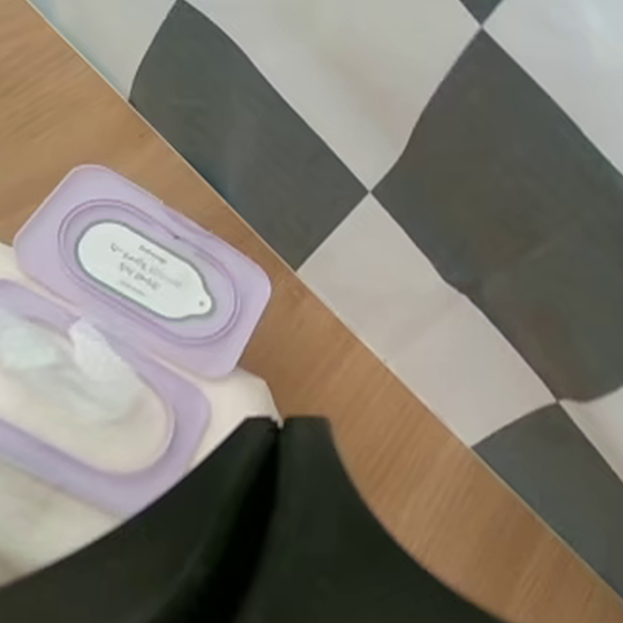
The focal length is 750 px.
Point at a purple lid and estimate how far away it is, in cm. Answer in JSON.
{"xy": [146, 273], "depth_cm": 34.6}
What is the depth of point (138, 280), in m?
0.34
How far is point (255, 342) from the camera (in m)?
0.43
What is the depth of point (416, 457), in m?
0.45
